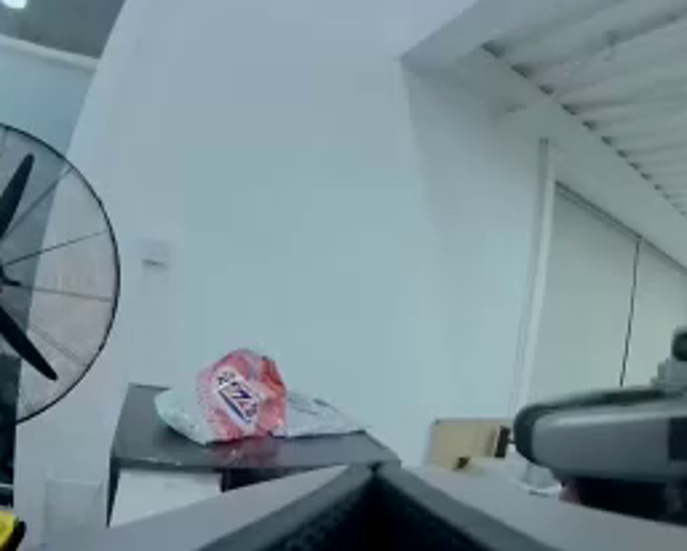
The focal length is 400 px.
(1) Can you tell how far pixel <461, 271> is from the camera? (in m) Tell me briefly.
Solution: The camera sees pixel <461, 271> at a depth of 1.933 metres.
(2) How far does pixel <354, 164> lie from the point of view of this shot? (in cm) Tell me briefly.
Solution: Measured from the camera, pixel <354, 164> is 164.9 centimetres away.
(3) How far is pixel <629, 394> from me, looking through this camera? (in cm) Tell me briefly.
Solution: Relative to the camera, pixel <629, 394> sits at a depth of 19.4 centimetres.
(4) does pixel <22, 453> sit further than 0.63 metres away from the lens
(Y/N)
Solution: Y
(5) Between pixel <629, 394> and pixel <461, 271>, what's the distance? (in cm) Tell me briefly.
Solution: Measured point to point, pixel <629, 394> and pixel <461, 271> are 179.1 centimetres apart.
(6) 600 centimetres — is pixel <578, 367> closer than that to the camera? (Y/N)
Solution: Y
